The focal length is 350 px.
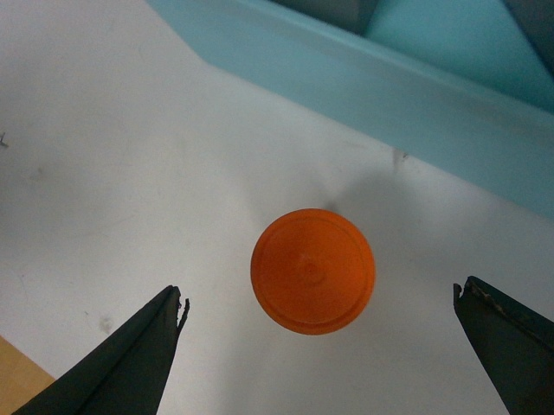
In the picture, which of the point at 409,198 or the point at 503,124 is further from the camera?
the point at 409,198

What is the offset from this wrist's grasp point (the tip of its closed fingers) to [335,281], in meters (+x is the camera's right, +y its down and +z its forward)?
(0.013, 0.003, 0.024)

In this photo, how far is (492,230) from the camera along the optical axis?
193 mm

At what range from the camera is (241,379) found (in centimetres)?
20.1

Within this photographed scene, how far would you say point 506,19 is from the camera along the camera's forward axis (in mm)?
201

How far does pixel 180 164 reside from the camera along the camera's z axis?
0.734 feet

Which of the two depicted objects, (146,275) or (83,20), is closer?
(146,275)

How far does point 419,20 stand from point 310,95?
0.302 ft

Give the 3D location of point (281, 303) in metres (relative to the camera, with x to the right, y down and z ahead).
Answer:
(0.002, 0.033, 0.126)

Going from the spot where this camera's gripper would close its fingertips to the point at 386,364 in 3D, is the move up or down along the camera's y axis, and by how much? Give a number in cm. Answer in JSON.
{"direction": "down", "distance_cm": 6.2}

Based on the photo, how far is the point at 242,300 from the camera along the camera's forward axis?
0.682 feet

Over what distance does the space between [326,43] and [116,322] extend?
0.204 meters

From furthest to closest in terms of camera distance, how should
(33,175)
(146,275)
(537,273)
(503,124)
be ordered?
(33,175)
(146,275)
(537,273)
(503,124)

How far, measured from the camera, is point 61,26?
0.840 ft

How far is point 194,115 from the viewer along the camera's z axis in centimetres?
22.7

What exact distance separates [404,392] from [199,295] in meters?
0.129

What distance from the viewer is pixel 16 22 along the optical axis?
0.264 metres

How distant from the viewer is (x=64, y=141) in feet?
0.796

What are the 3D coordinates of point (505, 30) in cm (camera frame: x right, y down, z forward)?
(13.3, -10.6, 20.0)

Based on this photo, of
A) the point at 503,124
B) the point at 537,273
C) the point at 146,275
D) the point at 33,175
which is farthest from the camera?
the point at 33,175

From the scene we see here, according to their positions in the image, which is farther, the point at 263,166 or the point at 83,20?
the point at 83,20

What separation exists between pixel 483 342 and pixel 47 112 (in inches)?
11.55

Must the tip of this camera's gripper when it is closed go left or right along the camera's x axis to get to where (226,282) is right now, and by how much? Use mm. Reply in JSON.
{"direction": "left", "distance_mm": 39}

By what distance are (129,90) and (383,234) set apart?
19.5 centimetres

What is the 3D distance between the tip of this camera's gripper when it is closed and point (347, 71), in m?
0.083

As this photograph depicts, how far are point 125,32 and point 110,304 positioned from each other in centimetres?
19.0

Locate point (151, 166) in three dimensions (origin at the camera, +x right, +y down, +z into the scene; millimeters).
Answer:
(-84, -30, 227)
